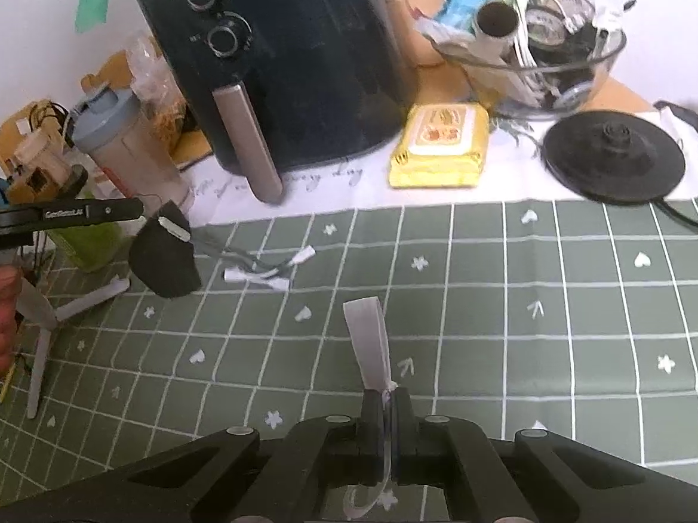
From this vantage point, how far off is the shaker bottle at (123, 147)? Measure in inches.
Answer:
About 16.8 inches.
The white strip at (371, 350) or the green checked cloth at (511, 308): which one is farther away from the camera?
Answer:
The green checked cloth.
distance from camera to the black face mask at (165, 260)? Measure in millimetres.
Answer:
About 413 millimetres.
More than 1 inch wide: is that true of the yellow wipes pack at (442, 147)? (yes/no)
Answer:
Yes.
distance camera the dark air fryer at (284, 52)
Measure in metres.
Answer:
About 0.378 metres.
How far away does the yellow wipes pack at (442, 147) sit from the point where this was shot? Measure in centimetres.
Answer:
About 41.4 centimetres.
